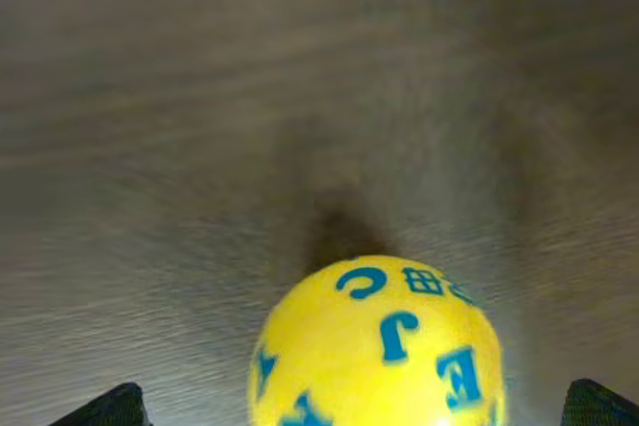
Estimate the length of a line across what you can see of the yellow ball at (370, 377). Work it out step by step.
Real size ≈ 5.7 cm
Opposite edges: (250, 377), (501, 377)
Apparent size = 501 − 250 = 251 px
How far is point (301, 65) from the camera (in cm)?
14.0
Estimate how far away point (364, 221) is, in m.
0.148
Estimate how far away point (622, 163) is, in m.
0.150
